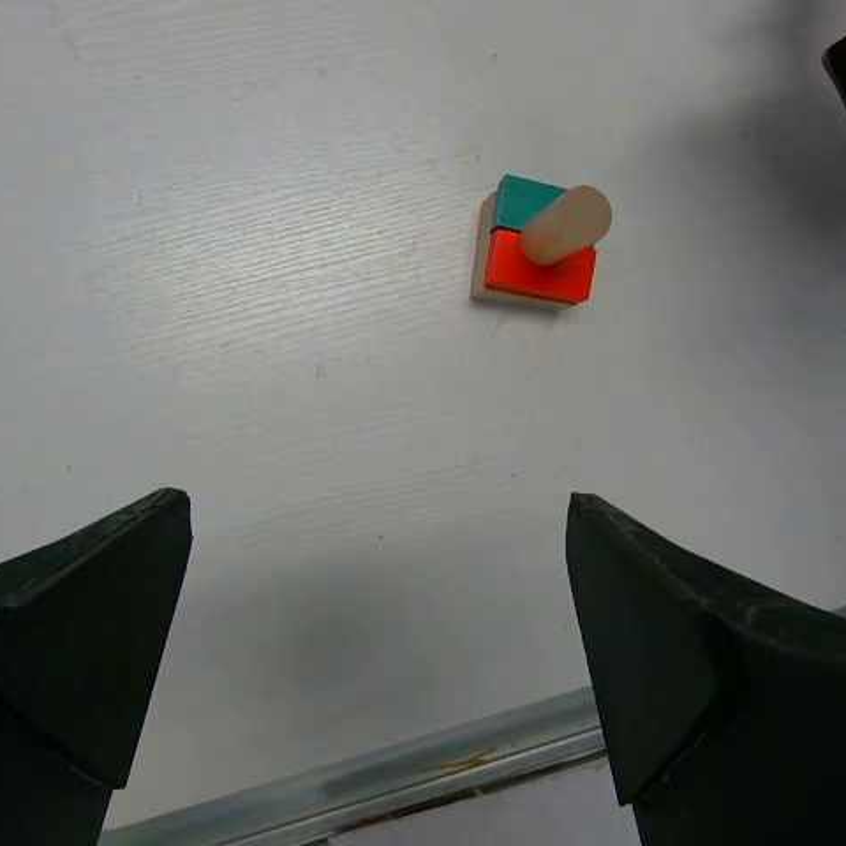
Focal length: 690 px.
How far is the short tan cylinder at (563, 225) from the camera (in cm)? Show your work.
Real span ≈ 2.2 cm
Edge pixels: (548, 206), (582, 247)
Apparent span = sqrt((582 - 548)^2 + (247 - 206)^2) = 53 px
Distance from the camera = focal length * real span / apparent span = 690 * 2.2 / 53 = 28.6 cm
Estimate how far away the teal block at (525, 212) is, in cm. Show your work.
Real span ≈ 2.3 cm
Edge pixels: (521, 230), (533, 182)
Apparent span = sqrt((533 - 521)^2 + (230 - 182)^2) = 49 px
Distance from the camera = focal length * real span / apparent span = 690 * 2.3 / 49 = 32.4 cm
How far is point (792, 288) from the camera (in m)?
0.386
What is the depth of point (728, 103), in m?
0.376
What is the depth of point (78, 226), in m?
0.336
